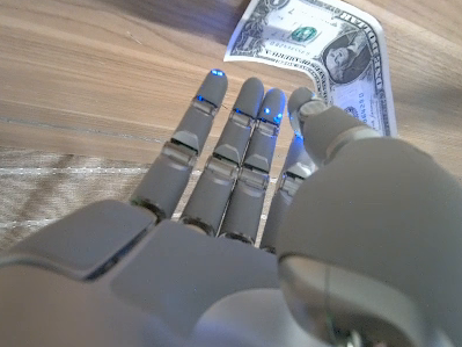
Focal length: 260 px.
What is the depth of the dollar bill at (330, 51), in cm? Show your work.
True size ≈ 9.0 cm
Edge pixels: (246, 11), (388, 79)
Size in pixels = sqrt((388 - 246)^2 + (79 - 11)^2) = 157 px
Distance from the camera = focal length * true size / size in pixels = 260 * 9.0 / 157 = 14.9 cm
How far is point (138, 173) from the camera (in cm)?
67.2
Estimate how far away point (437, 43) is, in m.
0.163
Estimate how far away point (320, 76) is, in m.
0.197
